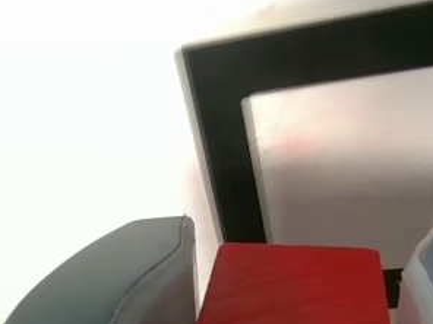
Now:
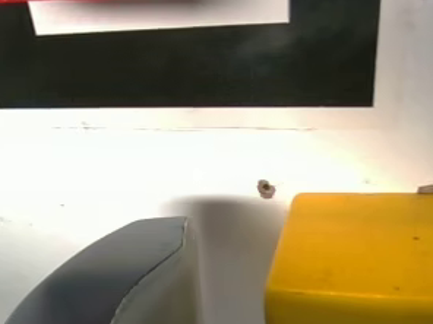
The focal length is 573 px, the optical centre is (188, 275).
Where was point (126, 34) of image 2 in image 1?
hidden
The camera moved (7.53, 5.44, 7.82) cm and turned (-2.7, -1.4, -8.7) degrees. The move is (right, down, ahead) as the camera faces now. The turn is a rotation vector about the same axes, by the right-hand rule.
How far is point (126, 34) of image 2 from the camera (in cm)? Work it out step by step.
Match in image 1: hidden, so can't triangulate
Depth ≈ 13.2 cm
